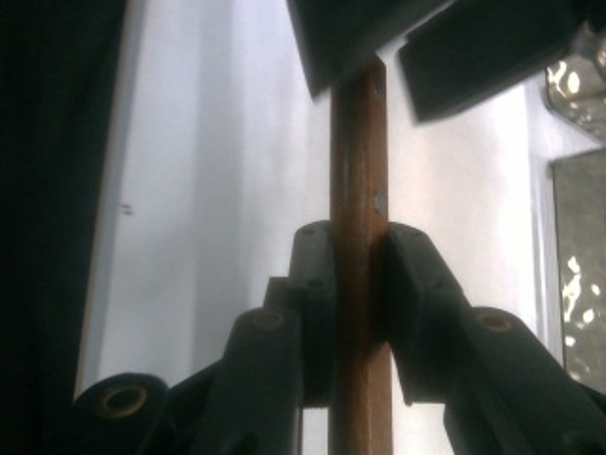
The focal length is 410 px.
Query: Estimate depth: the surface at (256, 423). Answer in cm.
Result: I'd say 4.8 cm.
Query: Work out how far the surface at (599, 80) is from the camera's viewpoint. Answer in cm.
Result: I'd estimate 23.6 cm.
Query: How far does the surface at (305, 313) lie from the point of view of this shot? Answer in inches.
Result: Somewhere near 2.7 in.
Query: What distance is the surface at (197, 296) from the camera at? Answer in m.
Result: Maybe 0.118 m.
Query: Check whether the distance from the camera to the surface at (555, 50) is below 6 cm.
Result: no
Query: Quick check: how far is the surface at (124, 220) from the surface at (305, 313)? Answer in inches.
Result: 2.5 in or so.
